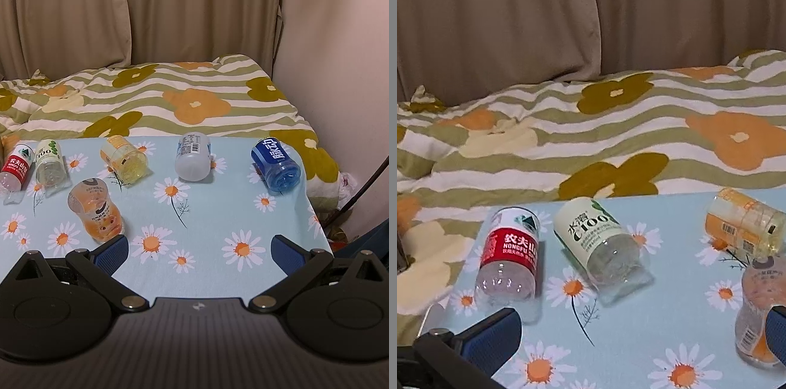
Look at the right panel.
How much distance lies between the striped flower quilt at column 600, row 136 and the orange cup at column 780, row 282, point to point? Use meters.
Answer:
Around 0.828 meters, point to point.
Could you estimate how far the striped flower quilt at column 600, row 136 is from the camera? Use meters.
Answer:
1.023 meters or so.
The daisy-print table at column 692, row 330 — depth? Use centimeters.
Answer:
Roughly 34.8 centimeters from the viewpoint.
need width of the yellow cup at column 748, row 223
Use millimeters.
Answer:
I'd say 56 millimeters.
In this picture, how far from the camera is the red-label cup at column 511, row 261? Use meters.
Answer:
Close to 0.358 meters.
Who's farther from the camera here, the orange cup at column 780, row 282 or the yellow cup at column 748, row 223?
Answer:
The yellow cup, it's more distant.
